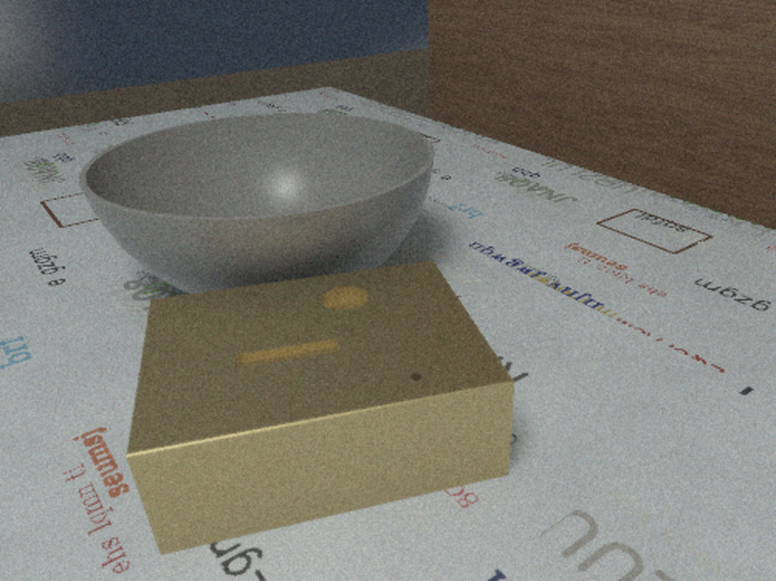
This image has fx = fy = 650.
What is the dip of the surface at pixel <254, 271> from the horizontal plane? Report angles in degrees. 65°
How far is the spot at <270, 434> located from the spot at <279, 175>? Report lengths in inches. 11in
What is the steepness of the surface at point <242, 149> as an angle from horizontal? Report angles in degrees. 70°
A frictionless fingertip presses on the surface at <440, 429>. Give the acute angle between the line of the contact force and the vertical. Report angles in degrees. 90°
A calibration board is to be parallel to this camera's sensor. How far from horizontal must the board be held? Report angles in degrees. 62°
